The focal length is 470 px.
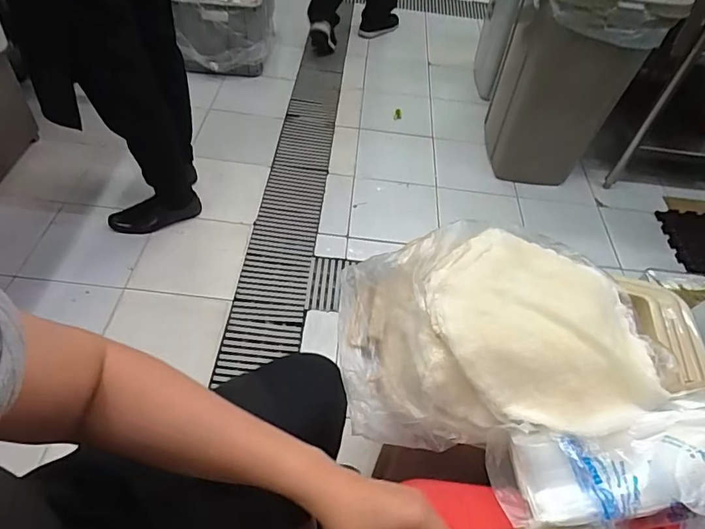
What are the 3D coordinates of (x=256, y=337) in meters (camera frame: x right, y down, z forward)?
(-0.270, 0.206, 1.332)

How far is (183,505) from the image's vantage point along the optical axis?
459mm

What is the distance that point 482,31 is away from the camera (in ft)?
7.672

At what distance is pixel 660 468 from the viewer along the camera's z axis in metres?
0.462

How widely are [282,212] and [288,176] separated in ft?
0.678

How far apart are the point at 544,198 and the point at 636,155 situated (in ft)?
1.259

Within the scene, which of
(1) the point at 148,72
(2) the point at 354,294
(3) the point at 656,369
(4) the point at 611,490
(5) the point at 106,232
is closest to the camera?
(4) the point at 611,490

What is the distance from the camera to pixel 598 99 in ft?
4.928

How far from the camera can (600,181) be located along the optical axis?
1.879 metres

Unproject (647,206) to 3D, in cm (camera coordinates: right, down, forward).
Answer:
(112.2, -22.2, 180.4)

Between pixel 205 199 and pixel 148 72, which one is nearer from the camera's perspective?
pixel 148 72

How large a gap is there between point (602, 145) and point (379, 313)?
67.26 inches

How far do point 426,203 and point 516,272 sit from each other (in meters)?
1.139

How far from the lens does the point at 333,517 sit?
15.77 inches

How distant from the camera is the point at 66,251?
1.457 metres

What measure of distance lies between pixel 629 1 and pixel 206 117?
1.580 meters

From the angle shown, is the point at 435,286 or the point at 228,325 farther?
the point at 228,325

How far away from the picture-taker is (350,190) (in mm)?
1699

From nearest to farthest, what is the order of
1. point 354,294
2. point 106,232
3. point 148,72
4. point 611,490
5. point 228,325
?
point 611,490 < point 354,294 < point 148,72 < point 228,325 < point 106,232

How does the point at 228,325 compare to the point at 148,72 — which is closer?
the point at 148,72

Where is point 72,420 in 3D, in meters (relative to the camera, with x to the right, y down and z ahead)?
(-0.229, 0.128, 0.387)

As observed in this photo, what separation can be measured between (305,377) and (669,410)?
44.2 centimetres

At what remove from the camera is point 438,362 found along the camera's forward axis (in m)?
0.567
